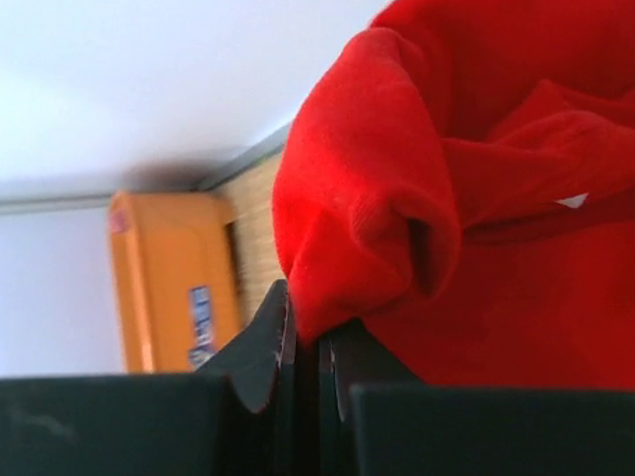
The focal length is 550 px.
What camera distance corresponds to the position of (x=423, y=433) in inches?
1.40

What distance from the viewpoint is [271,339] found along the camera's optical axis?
0.094 meters

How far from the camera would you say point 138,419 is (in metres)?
0.035

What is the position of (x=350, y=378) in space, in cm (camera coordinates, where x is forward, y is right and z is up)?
(7.7, 0.5, -2.0)

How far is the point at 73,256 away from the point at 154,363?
0.324 metres

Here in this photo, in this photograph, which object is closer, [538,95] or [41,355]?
[538,95]

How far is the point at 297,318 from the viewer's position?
0.105 meters

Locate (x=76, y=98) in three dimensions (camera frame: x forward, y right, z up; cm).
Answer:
(51.0, -22.8, 13.2)

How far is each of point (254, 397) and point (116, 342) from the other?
1.022 meters

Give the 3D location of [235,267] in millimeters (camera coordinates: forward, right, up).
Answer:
(899, -135, -47)

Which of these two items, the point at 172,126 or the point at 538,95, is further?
the point at 172,126

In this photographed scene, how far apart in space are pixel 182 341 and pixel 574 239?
2.309ft

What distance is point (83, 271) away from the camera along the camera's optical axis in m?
0.987

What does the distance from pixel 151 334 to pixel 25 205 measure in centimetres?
37.7

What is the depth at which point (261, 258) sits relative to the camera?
81.1 centimetres

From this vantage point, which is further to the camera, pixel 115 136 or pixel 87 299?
pixel 87 299

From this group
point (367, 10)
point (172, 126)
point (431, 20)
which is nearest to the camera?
point (431, 20)

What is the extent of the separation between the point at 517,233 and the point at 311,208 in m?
0.085

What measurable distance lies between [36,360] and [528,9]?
0.980 meters

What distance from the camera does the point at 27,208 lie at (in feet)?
3.113

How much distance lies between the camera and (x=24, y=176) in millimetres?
793

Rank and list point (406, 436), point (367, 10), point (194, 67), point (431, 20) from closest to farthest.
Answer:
1. point (406, 436)
2. point (431, 20)
3. point (367, 10)
4. point (194, 67)

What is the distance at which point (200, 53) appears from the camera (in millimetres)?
447
